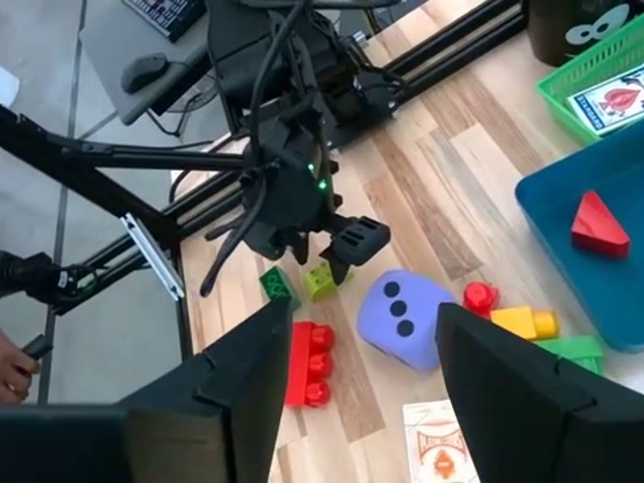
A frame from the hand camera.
The z-distance from the camera to the spot at (302,73) is 36.1 centimeters.
The segment joining the spot at (256,65) and the spot at (514,368) has a length of 34.3 centimeters.
In this image, the depth of the spot at (514,368) is roughly 7.0 centimeters.
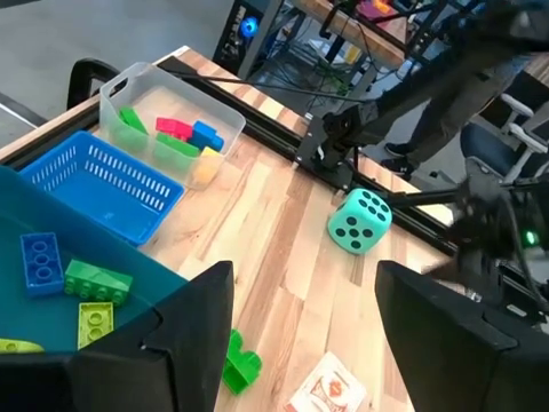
The z-distance from the camera to the spot at (87,211) is 46.2 centimeters.
The segment joining the spot at (87,211) and the spot at (428,370) has a length of 46.8 centimeters.
In this image, the depth of the spot at (428,370) is roughly 7.7 centimeters.
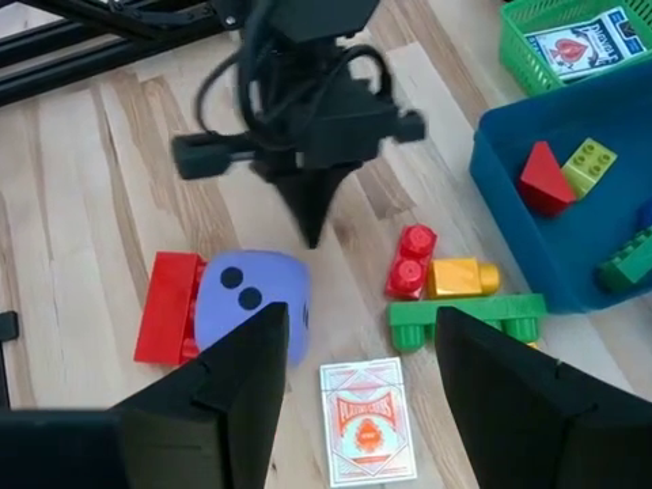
The z-distance from the camera to the spot at (310,442) is 35.7 centimeters.
The segment joining the spot at (15,405) and the spot at (268,72) has a length of 35.2 centimeters.
In this image, the depth of the spot at (268,72) is roughly 26.3 centimeters.
